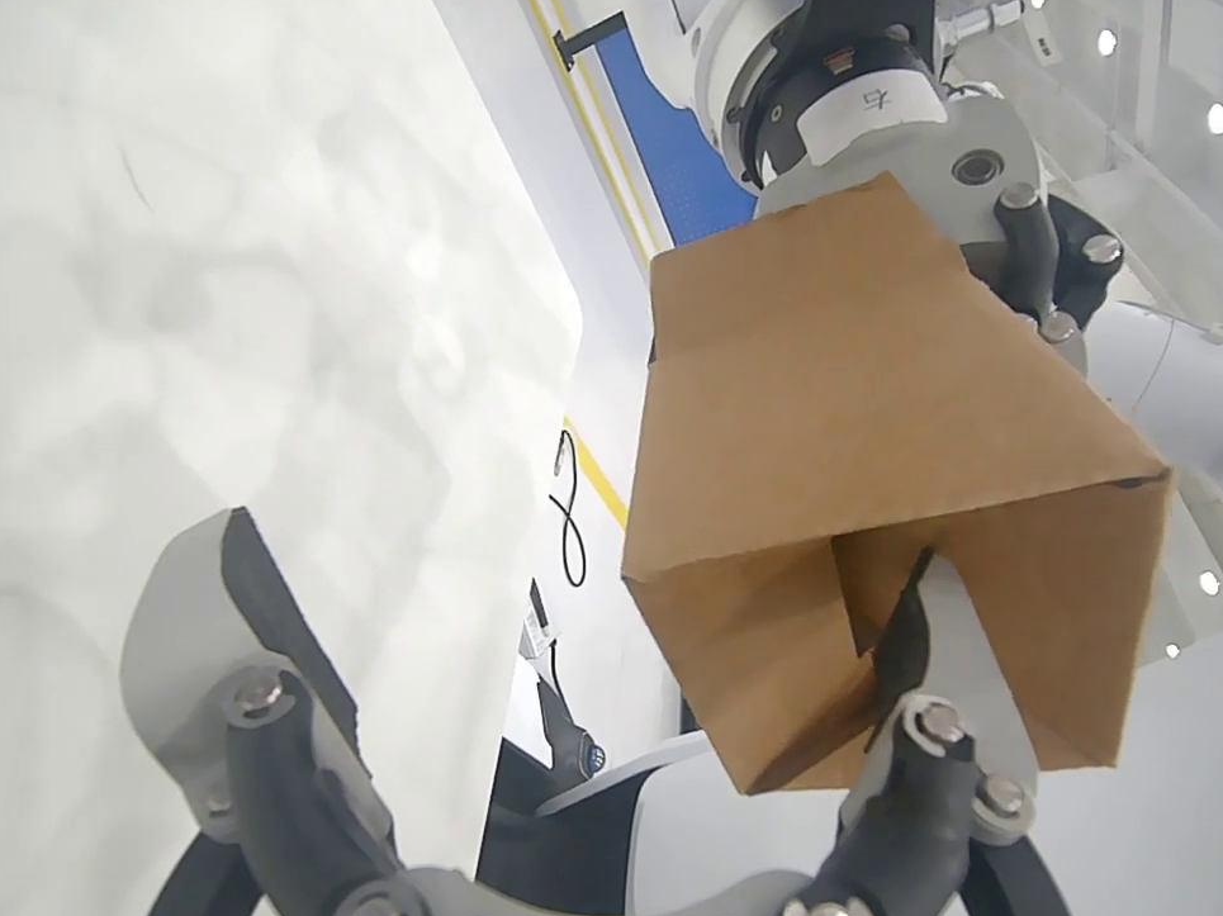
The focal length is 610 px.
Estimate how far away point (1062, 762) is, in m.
0.122
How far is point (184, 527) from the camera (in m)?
0.209
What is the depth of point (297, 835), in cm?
6.6
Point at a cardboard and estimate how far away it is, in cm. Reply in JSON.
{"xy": [844, 404], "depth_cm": 10.8}
